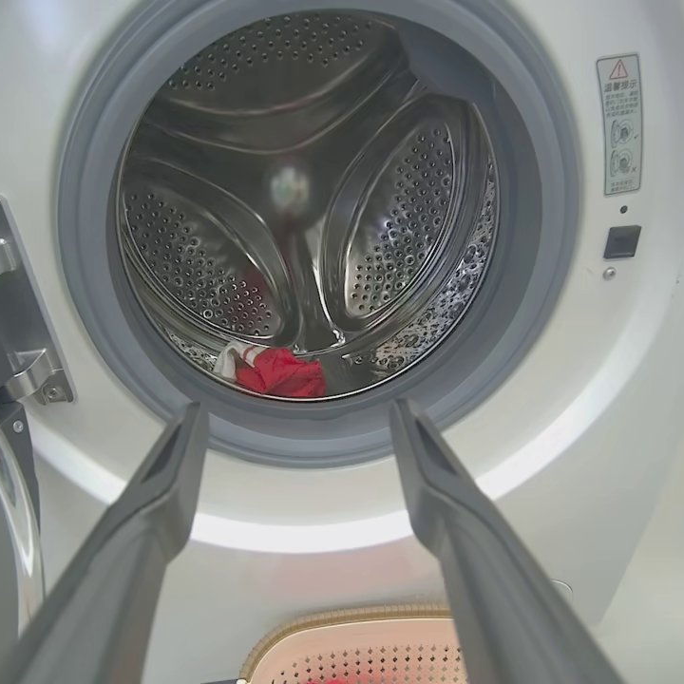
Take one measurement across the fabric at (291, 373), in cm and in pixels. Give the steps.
True size ≈ 7.4 cm
Opposite edges: (236, 373), (322, 373)
Apparent size = 322 - 236 = 86 px
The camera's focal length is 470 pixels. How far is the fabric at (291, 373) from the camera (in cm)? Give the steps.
Distance from the camera = focal length · true size / apparent size = 470 · 7.4 / 86 = 40.4 cm
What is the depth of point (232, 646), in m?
0.421
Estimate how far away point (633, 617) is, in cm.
50.9
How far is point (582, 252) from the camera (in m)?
0.293
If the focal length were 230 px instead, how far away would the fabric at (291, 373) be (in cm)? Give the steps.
Distance from the camera = focal length · true size / apparent size = 230 · 7.4 / 86 = 19.8 cm
